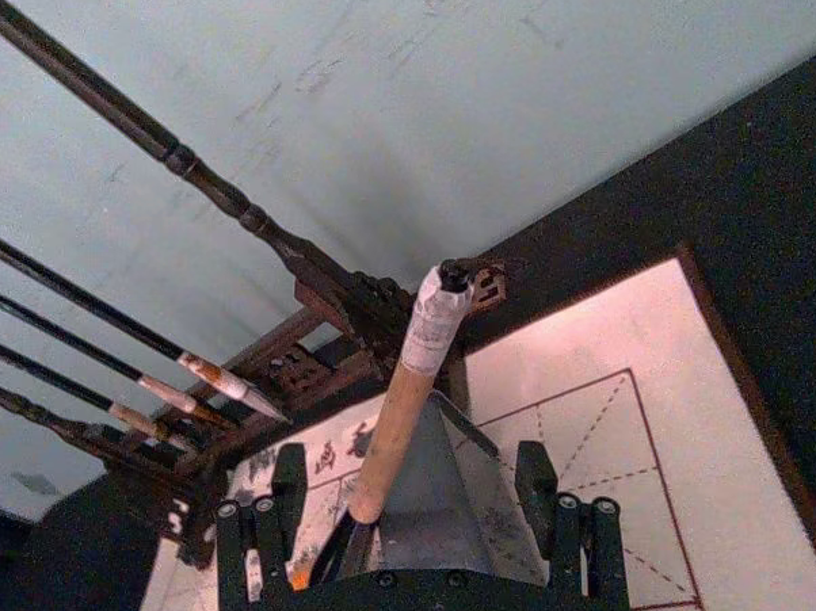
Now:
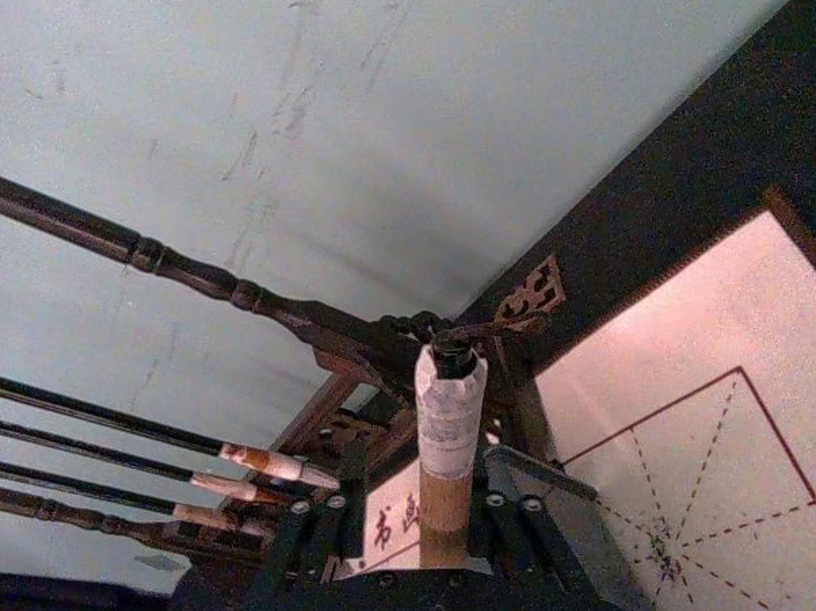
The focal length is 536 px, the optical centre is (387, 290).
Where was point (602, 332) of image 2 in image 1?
[529, 329]
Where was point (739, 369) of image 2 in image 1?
[628, 370]
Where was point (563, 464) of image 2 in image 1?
[476, 426]
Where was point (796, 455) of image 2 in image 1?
[653, 435]
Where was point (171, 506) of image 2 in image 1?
[108, 403]
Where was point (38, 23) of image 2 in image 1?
out of view
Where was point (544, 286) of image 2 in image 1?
[489, 284]
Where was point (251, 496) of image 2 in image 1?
[190, 408]
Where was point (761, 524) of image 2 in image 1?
[617, 481]
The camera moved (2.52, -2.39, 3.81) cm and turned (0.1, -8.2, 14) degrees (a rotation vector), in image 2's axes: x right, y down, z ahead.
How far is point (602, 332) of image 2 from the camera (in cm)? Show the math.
Same point in image 1: (529, 329)
Lens distortion: small
With the camera's turn undone = (529, 329) rotated by (-0.1, 8.2, -14) degrees = (620, 285)
Shift in y = 285 - 332 = -47 px
Pixels from centre = 285 - 290 = -5 px
Depth = (focal length * move down - pixels from centre * move ahead) / shift = (536 * (-2.39) - (-5) * 3.81) / (-47) = (-1281.04 - (-19.05)) / (-47) = -1261.99 / (-47) = 26.9 cm
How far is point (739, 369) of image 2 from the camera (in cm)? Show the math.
Same point in image 1: (628, 370)
Lens distortion: small
With the camera's turn undone = (628, 370) rotated by (-0.1, 8.2, -14) degrees = (740, 302)
Shift in y = 302 - 369 = -67 px
Pixels from centre = 302 - 290 = 12 px
Depth = (focal length * move down - pixels from centre * move ahead) / shift = (536 * (-2.39) - 12 * 3.81) / (-67) = (-1281.04 - 45.72) / (-67) = -1326.76 / (-67) = 19.8 cm
